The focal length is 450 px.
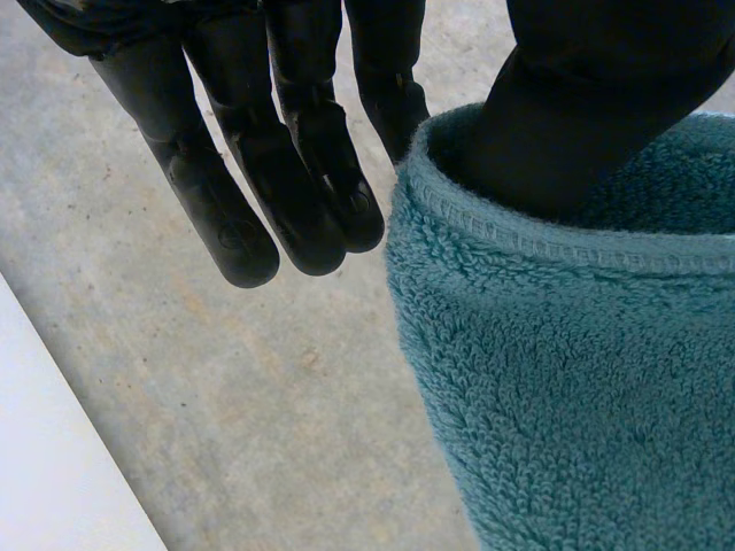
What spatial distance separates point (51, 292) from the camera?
714mm

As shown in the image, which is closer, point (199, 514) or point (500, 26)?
point (199, 514)

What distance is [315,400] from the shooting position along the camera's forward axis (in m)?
0.682

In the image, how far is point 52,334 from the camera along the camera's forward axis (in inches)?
27.51

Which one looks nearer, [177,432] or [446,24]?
[177,432]

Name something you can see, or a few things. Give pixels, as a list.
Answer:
- towel (574, 380)

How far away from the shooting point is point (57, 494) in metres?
0.536

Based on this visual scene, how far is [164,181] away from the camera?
74.9 centimetres

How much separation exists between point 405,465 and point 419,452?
2.7 centimetres

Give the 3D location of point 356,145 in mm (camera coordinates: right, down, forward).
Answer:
(-21, -230, 771)

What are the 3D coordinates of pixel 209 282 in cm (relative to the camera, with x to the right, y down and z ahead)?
(-25.3, 0.6, 71.8)

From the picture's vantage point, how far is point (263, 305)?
0.711 metres

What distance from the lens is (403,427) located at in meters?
0.675

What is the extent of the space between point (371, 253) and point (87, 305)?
1.503 feet

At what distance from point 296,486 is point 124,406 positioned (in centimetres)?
28.8

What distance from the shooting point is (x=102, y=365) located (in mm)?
691

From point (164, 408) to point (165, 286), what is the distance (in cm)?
18.8
